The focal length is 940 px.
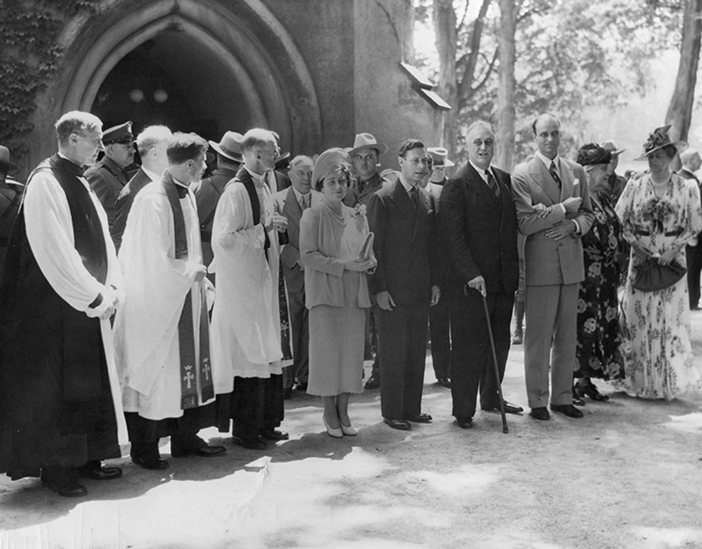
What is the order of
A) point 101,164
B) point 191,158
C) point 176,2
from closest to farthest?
point 191,158
point 101,164
point 176,2

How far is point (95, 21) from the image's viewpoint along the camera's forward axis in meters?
9.27

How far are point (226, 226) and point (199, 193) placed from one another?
1.48 m

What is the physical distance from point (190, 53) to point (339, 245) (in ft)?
18.6

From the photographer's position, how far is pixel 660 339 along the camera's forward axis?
7.80 meters

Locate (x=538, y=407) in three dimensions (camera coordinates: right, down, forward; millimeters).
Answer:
(1406, 1000, 7070)

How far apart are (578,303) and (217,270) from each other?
9.85 ft

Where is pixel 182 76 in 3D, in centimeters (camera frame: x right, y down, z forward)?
(-219, -258, 1227)

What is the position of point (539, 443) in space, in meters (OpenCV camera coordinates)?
(1.27, 1.14, 6.38)

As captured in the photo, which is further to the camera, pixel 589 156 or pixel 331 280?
pixel 589 156

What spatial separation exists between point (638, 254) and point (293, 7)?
514 cm

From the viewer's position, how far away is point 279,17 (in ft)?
35.3

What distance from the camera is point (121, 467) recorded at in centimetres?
584

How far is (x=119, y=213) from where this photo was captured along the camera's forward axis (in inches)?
250

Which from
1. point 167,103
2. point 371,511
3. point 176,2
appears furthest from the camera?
point 167,103

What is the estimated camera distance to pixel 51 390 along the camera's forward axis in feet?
17.2

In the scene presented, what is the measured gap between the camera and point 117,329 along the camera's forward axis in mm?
5770

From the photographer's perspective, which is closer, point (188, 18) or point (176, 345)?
point (176, 345)

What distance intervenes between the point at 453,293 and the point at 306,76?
4778 millimetres

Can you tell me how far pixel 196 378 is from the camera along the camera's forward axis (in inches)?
232

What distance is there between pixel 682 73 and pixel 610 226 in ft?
32.3

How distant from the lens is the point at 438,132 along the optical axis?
1123 centimetres
